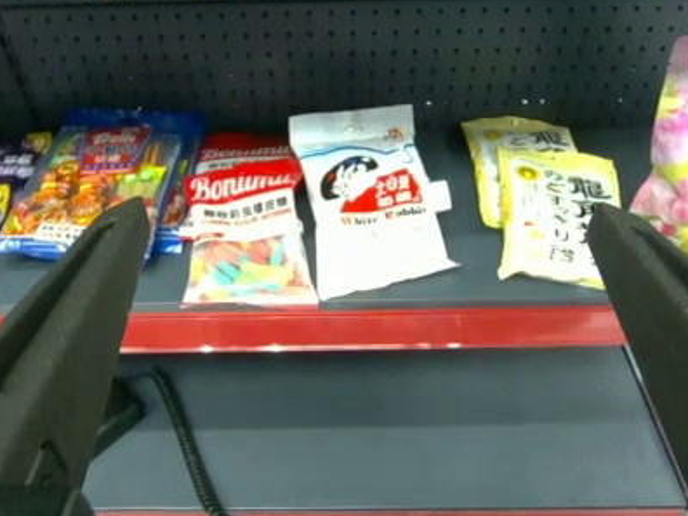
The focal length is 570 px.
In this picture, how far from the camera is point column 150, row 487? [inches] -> 31.5 in or so.
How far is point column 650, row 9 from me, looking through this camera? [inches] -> Roughly 25.0 in from the viewpoint.
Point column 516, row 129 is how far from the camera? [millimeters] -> Estimated at 701 mm.
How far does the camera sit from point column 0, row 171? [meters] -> The depth is 0.639 m.
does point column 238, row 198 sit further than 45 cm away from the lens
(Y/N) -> Y
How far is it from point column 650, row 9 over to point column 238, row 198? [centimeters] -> It's about 50.0 cm.
